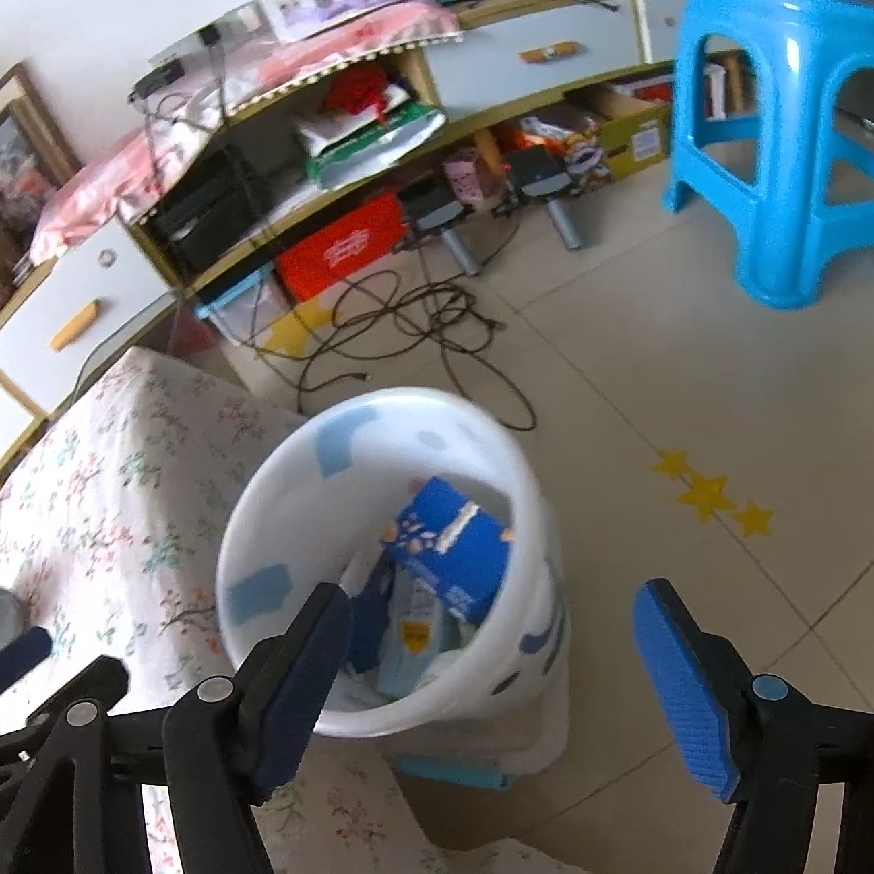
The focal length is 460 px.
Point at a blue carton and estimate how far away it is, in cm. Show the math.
Position in the image: (453, 546)
Edge pixels: (427, 584), (483, 511)
Span in pixels = √((483 − 427)² + (584 − 511)²) = 92 px
Physical span ≈ 5.8 cm
Distance from the camera = focal length × physical span ÷ span in pixels = 460 × 5.8 ÷ 92 = 29.0 cm
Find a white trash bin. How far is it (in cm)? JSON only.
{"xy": [341, 476], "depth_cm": 29.8}
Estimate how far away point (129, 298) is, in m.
0.563
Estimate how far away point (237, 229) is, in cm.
61.6
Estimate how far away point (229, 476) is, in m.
0.344
